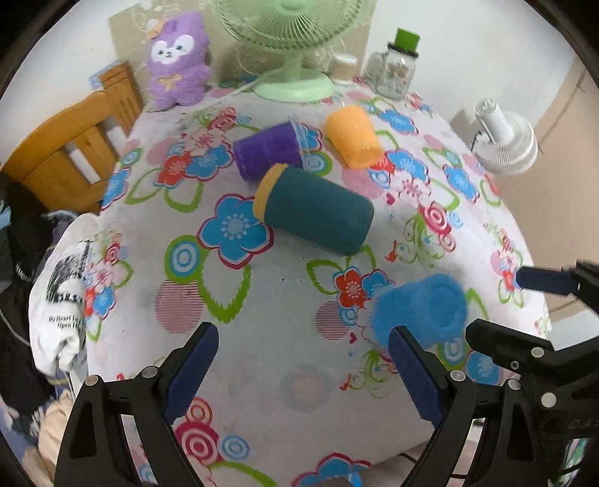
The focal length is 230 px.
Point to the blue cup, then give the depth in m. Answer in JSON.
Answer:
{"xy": [420, 308], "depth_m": 0.144}

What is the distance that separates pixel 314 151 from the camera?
30.4 cm

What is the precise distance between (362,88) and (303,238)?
17.95 inches

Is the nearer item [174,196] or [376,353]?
[376,353]

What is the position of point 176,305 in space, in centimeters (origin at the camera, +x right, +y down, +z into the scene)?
(-12.7, 4.6, 20.7)

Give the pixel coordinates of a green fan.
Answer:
(292, 45)

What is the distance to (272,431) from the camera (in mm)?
166

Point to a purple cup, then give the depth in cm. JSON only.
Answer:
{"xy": [271, 149], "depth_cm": 22.5}

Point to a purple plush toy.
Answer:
(178, 62)

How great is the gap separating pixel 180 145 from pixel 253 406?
0.375 meters

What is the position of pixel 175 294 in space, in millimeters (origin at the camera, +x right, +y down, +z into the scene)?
(-130, 35, 211)

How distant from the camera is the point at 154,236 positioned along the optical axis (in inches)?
9.24

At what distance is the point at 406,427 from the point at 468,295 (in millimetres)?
176

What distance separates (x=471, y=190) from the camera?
31.1 centimetres

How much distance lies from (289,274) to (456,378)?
182 millimetres

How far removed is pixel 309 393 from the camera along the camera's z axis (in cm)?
18.5

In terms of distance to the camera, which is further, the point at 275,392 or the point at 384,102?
the point at 384,102

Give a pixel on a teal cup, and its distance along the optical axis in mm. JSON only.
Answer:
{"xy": [318, 211], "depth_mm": 203}

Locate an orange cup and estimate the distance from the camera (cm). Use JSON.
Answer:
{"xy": [354, 135], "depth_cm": 25.4}

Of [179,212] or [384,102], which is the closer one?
[179,212]

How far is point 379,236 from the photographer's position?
25.4 cm

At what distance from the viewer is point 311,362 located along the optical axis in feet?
0.645

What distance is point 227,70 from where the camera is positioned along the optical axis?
1.266 ft
